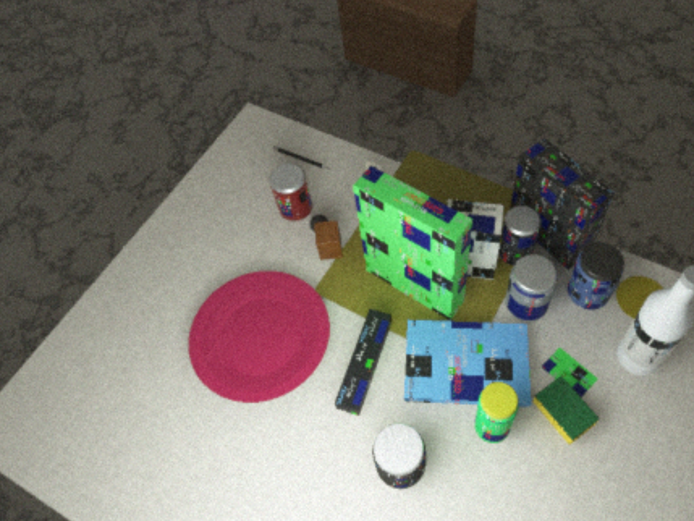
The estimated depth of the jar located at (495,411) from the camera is 1.02 m.
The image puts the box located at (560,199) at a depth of 1.16 m.
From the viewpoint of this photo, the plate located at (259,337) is 1.28 m away.
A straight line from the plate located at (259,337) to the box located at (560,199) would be 0.61 m long.
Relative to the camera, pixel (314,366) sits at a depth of 1.22 m.
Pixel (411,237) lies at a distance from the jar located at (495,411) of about 0.30 m.
